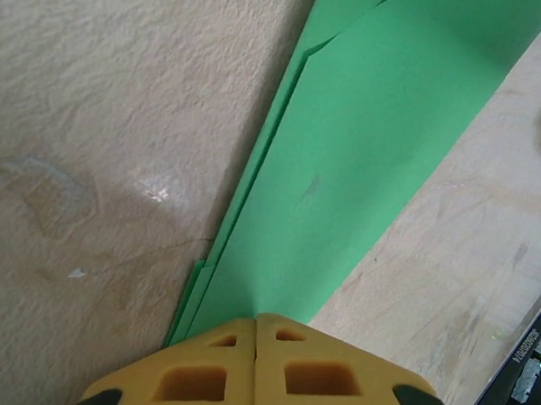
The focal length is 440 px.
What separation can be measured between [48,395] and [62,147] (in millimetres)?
39

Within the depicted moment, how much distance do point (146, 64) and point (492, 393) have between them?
37.7 cm

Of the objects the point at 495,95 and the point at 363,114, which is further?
the point at 495,95

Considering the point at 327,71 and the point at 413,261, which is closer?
the point at 327,71

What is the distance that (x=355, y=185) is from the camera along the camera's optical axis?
4.06 inches

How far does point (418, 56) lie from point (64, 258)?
85mm

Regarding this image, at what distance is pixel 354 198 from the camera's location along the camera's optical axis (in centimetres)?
10.5

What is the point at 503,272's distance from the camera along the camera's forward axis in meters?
0.249

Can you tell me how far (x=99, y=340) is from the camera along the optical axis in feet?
0.226

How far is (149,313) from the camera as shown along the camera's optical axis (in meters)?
0.074

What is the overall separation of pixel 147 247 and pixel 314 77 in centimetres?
4.3

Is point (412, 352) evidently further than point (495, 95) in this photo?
Yes

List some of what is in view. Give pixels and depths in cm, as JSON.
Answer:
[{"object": "bench", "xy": [40, 54], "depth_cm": 4.8}, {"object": "paper", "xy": [388, 111], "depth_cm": 10.1}]

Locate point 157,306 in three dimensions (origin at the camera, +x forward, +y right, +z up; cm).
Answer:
(7.5, -1.9, -1.8)

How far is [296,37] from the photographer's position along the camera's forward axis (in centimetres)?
7.5

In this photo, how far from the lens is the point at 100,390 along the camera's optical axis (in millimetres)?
64

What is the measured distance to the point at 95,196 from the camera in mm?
59

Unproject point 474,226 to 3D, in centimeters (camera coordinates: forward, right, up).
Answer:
(18.3, 8.3, -0.9)
